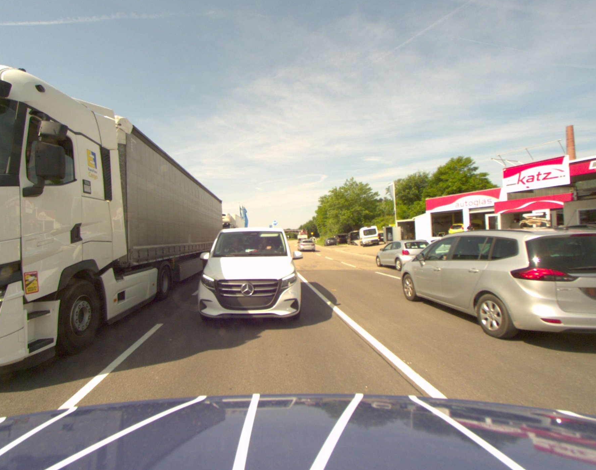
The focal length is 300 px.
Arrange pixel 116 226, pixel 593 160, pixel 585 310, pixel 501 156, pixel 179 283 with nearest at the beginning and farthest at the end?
1. pixel 585 310
2. pixel 116 226
3. pixel 179 283
4. pixel 593 160
5. pixel 501 156

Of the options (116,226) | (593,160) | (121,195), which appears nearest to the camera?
(116,226)

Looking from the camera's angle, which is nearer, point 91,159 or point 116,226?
point 91,159

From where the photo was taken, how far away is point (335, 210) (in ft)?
199

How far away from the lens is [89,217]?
4.27m

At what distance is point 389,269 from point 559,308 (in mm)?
12000

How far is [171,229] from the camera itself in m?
8.34

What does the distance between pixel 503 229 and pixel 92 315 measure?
32030 mm

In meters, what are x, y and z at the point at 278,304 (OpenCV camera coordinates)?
(-0.37, 1.18, 5.14)

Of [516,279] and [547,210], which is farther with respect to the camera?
[547,210]

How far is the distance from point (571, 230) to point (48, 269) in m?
24.7

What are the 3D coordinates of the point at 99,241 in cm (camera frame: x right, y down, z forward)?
(-325, 11, 457)

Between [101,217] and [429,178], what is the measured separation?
5128 centimetres

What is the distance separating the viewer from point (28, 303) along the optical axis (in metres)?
3.03

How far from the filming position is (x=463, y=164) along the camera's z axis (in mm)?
42829

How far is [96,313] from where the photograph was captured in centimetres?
444

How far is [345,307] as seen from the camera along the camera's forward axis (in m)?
7.61

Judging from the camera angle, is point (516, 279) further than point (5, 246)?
Yes

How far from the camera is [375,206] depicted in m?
59.9

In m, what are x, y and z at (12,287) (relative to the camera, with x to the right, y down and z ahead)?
(-3.06, 0.56, 2.86)

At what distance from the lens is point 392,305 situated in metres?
7.83

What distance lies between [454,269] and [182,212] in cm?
757

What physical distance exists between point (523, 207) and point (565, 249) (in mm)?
27635
